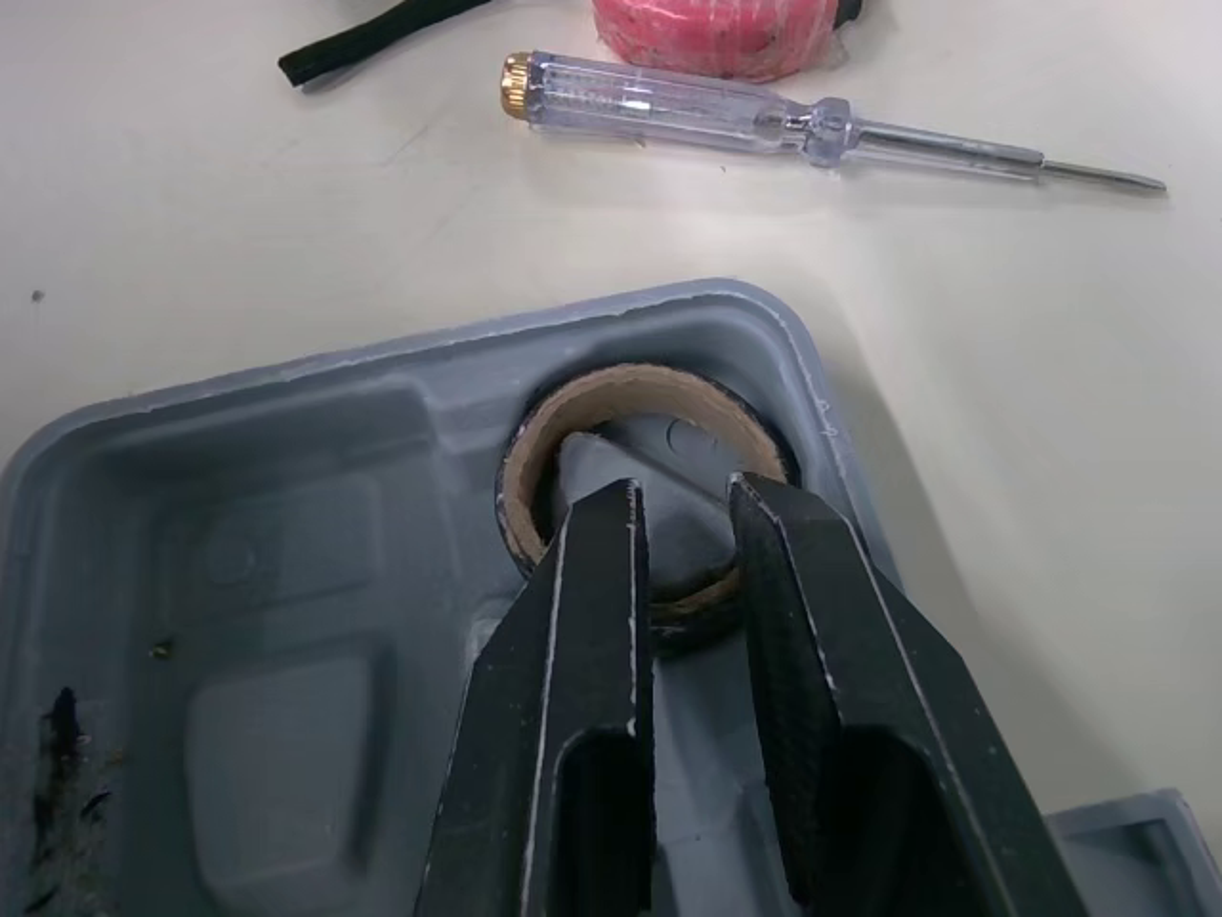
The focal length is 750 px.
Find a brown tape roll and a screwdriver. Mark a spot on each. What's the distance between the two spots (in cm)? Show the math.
Brown tape roll: pixel (625, 390), depth ≈ 11.4 cm
Screwdriver: pixel (548, 90), depth ≈ 14.5 cm
Gap across the image ≈ 6.3 cm
Depth gap = 14.5 - 11.4 = 3.1 cm
Total distance = √(gap across the image² + depth gap²) = √(6.3² + 3.1²) = 7.0 cm
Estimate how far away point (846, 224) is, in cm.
13.5
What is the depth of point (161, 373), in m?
0.125
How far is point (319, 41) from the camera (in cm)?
16.0
